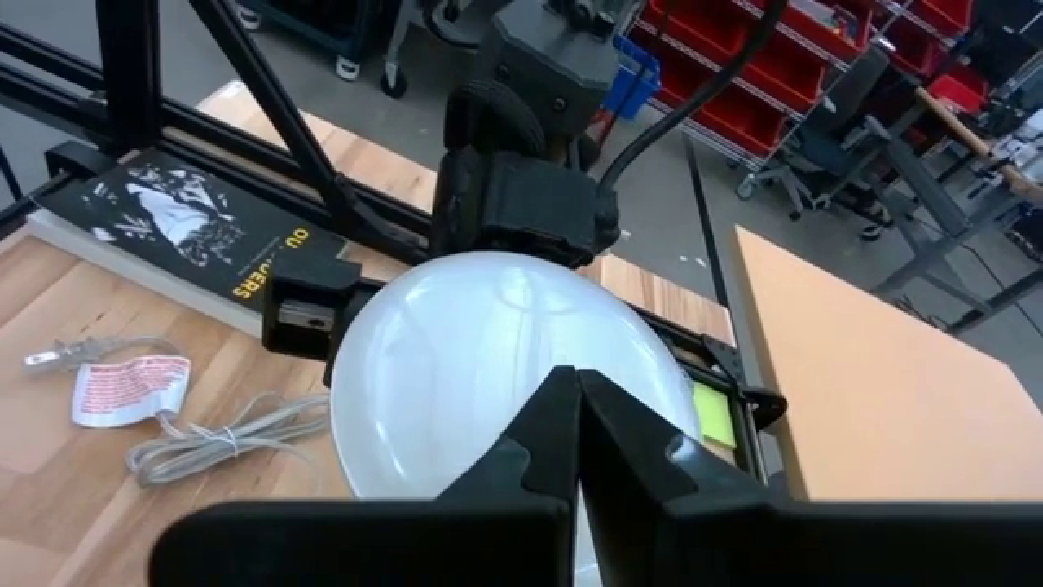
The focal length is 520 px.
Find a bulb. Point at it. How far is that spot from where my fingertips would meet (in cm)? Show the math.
Where the fingertips would meet: pixel (577, 383), depth: about 10.9 cm
Bulb: pixel (458, 339), depth: about 12.3 cm
Ahead = object depth - fingertip depth = 12.3 - 10.9 = 1.4 cm
Right of the fingertips: about -2.7 cm
Down from the fingertips: about -0.8 cm
Total distance = sqrt(ahead^2 + right^2 + down^2) = sqrt(1.4^2 + (-2.7)^2 + (-0.8)^2) = 3.1 cm
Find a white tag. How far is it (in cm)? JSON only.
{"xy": [132, 390], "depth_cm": 35.4}
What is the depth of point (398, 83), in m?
2.11
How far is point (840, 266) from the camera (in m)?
2.99
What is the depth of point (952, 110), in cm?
284.1
